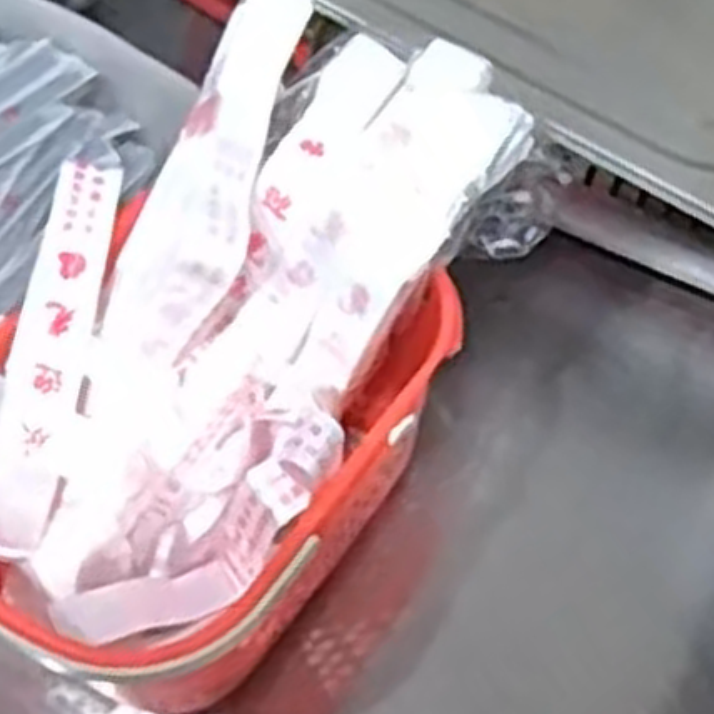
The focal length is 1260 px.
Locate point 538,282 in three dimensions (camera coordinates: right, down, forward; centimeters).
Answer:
(9.6, -4.0, 67.5)

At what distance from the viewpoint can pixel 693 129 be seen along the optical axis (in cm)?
60.4

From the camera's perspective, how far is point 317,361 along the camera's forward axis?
1.765ft

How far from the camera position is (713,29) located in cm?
63.1

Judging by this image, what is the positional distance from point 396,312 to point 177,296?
0.09 m

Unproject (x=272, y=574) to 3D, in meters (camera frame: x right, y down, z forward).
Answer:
(-0.031, 0.078, 0.470)

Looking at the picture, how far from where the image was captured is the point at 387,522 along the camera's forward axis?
2.025 feet

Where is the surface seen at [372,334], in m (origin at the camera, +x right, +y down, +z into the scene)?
(0.006, -0.010, 0.531)

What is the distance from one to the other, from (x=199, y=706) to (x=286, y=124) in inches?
9.87

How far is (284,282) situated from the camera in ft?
1.76

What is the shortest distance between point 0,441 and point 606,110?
0.32 metres

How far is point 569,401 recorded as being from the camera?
25.18 inches

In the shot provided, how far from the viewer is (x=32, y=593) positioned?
53.1 cm

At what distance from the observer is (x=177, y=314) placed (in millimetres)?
528

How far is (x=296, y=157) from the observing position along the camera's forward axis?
1.735 feet
